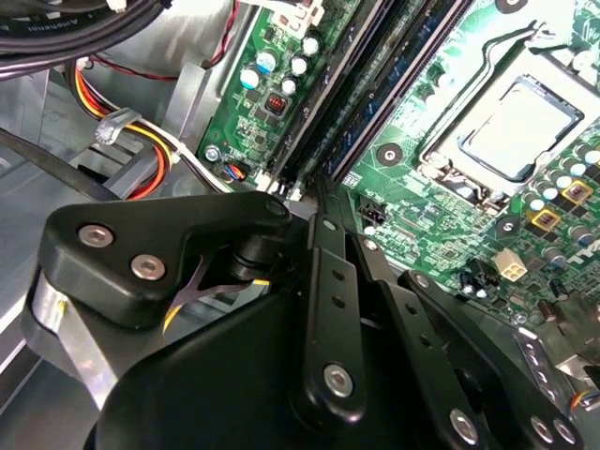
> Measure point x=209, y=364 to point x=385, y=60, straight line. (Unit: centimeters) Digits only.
13.3
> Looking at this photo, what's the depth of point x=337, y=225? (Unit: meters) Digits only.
0.129
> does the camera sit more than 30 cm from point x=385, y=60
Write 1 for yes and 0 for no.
0
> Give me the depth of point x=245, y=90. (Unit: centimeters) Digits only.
16.3
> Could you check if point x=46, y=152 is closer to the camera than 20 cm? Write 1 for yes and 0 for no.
1
